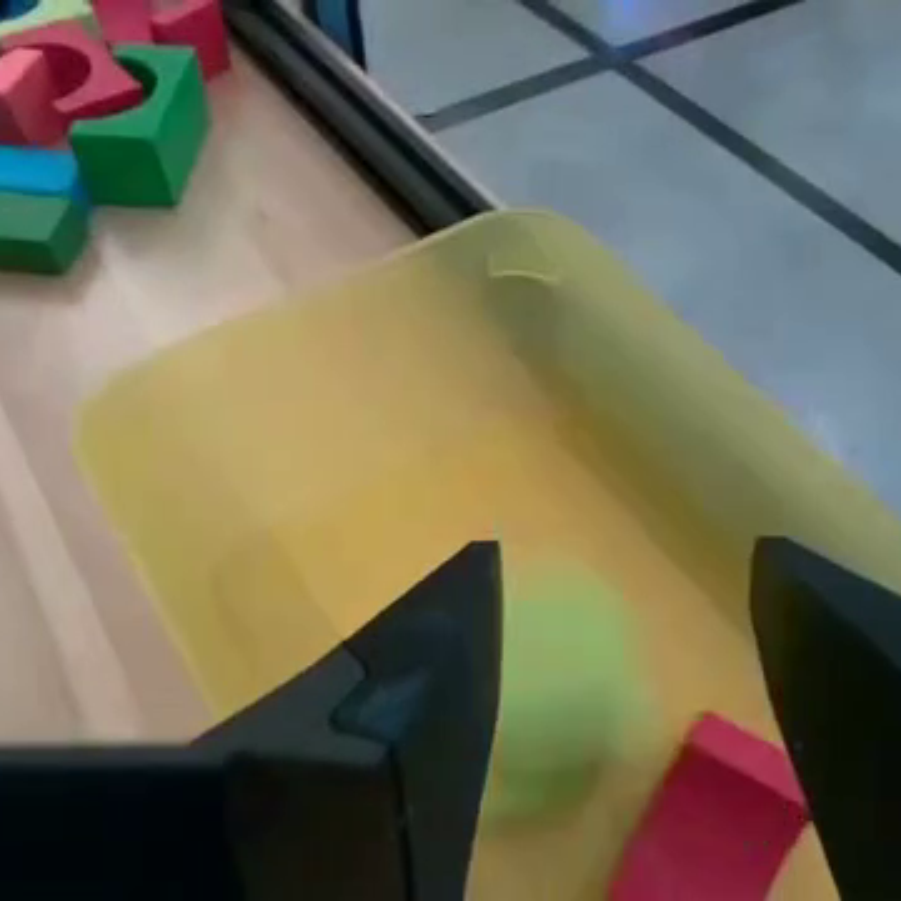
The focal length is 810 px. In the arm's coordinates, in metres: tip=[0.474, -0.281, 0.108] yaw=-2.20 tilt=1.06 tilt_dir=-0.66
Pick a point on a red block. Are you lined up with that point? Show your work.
Red block: at (719, 789)
Going straight down, the gripper lands at: (560, 800)
Error right in the picture ≈ 0.030 m
Error up in the picture ≈ -0.004 m
Picture right, in the arm's axes = (cos(yaw), sin(yaw)) = (cos(-2.20), sin(-2.20)) = (-0.589, -0.808)
Picture up, in the arm's axes = (-sin(yaw), cos(yaw)) = (0.808, -0.589)
Move = error right × picture right + error up × picture up = 0.030 × (-0.589, -0.808) + (-0.004) × (0.808, -0.589) = (-0.021, -0.022) m
New position = tip + move = (0.474, -0.281) + (-0.021, -0.022) = (0.453, -0.303) m
Length of the move = √((-0.021)² + (-0.022)²) = 0.030 m
Lined up (within 0.02 m)? 0.030 ≥ 0.02, so no
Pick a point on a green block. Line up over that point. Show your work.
Green block: at (569, 689)
Going straight down, the gripper lands at: (560, 800)
Error right in the picture ≈ 0.002 m
Error up in the picture ≈ 0.024 m
Picture right, in the arm's axes = (cos(yaw), sin(yaw)) = (cos(-2.20), sin(-2.20)) = (-0.589, -0.808)
Picture up, in the arm's axes = (-sin(yaw), cos(yaw)) = (0.808, -0.589)
Move = error right × picture right + error up × picture up = 0.002 × (-0.589, -0.808) + 0.024 × (0.808, -0.589) = (0.018, -0.016) m
New position = tip + move = (0.474, -0.281) + (0.018, -0.016) = (0.492, -0.297) m
Length of the move = √(0.018² + (-0.016)²) = 0.024 m
Lined up to begin with (within 0.02 m)? 0.024 ≥ 0.02, so no
